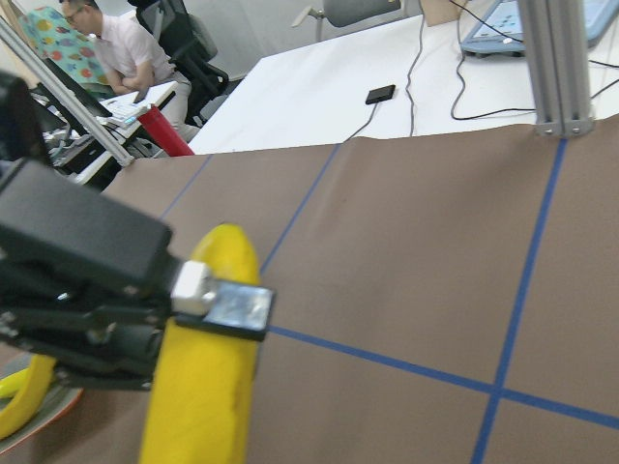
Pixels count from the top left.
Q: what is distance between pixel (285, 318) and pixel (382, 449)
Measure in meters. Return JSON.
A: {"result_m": 0.235}
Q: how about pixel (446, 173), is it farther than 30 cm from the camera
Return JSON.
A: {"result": true}
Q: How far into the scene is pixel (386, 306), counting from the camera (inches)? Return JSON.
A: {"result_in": 22.5}
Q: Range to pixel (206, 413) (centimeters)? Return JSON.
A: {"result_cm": 17.8}
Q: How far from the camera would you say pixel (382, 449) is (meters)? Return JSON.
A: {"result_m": 0.460}
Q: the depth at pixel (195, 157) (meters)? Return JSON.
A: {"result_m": 1.172}
